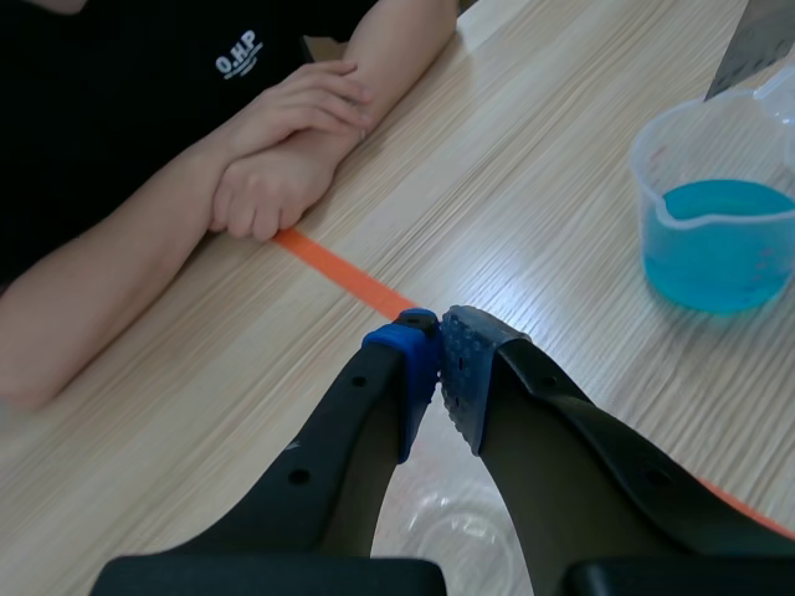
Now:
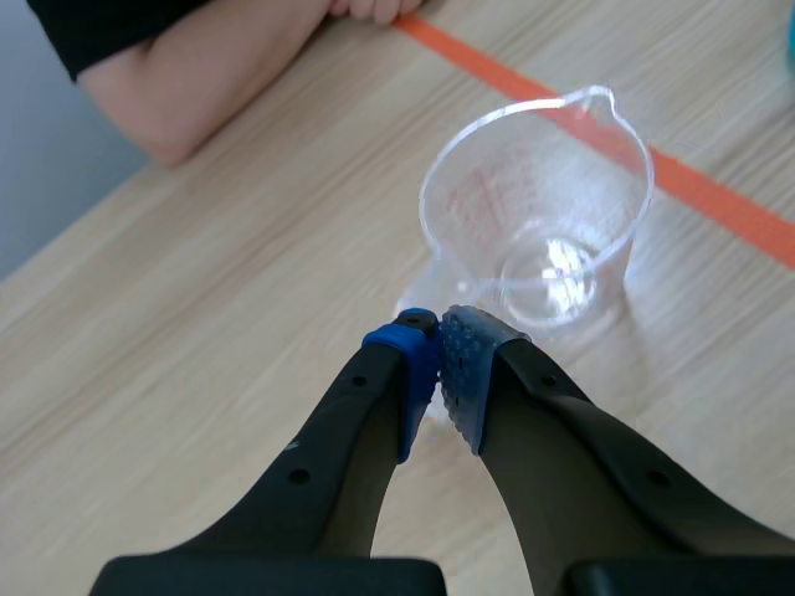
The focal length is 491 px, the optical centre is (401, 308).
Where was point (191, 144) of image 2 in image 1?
[56, 387]
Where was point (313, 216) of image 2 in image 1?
[197, 477]
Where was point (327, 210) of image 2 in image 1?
[212, 469]
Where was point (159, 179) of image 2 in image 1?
[17, 429]
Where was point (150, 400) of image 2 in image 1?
out of view
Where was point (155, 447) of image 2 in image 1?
out of view
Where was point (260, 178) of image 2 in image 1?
[136, 426]
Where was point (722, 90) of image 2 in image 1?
[597, 314]
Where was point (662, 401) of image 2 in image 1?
out of view
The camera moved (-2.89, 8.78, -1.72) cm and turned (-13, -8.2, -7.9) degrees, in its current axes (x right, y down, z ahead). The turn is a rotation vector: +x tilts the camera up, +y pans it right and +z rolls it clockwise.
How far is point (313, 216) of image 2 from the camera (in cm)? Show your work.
Match in image 1: (197, 477)
Lens distortion: small
Without the rotation = (197, 477) rotated by (13, 8.2, 7.9) degrees = (270, 333)
Shift in y = 333 - 216 = 117 px
Pixels from centre = 333 - 308 = 25 px
Depth = (focal length * move down - pixels from centre * move ahead) / shift = (491 * 8.78 - 25 * (-1.72)) / 117 = (4310.98 - (-43)) / 117 = 4353.98 / 117 = 37.2 cm
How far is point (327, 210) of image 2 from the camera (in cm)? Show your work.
Match in image 1: (212, 469)
Lens distortion: small
Without the rotation = (212, 469) rotated by (13, 8.2, 7.9) degrees = (284, 328)
Shift in y = 328 - 210 = 118 px
Pixels from centre = 328 - 308 = 20 px
Depth = (focal length * move down - pixels from centre * move ahead) / shift = (491 * 8.78 - 20 * (-1.72)) / 118 = (4310.98 - (-34.4)) / 118 = 4345.38 / 118 = 36.8 cm
